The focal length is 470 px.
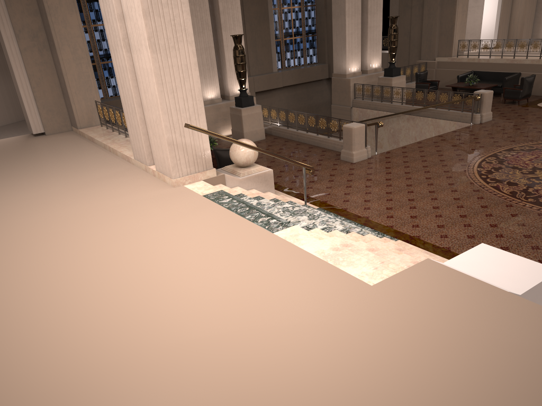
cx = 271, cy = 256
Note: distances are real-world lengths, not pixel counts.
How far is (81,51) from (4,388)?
9814mm

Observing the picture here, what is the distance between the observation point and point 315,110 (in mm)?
24921

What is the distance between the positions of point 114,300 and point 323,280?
1959 millimetres

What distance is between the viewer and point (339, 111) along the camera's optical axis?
17.2 m

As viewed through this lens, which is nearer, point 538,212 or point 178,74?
point 178,74

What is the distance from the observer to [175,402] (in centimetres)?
312

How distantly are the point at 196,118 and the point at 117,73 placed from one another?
1.80 meters

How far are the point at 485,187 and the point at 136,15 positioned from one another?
21.7 ft

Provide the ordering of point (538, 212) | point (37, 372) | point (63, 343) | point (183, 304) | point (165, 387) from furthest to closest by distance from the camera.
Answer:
point (538, 212) > point (183, 304) > point (63, 343) > point (37, 372) > point (165, 387)

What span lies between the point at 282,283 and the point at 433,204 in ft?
15.9

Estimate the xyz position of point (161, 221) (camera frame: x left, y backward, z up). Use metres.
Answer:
(1.41, -6.00, 0.45)

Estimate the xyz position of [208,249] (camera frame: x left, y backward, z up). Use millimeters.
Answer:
(692, -5141, 74)

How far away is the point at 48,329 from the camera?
13.2ft

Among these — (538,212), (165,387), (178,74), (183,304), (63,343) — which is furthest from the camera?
(538,212)

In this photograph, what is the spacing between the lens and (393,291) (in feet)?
13.4

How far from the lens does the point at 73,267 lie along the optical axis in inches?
198

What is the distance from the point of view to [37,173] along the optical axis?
8588 millimetres

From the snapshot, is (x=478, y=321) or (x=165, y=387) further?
(x=478, y=321)

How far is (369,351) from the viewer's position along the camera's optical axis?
3409 mm

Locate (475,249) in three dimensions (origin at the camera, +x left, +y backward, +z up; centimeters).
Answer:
(-217, -495, 8)

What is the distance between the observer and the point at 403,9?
19.3 meters

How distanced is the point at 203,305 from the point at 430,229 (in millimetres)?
4533
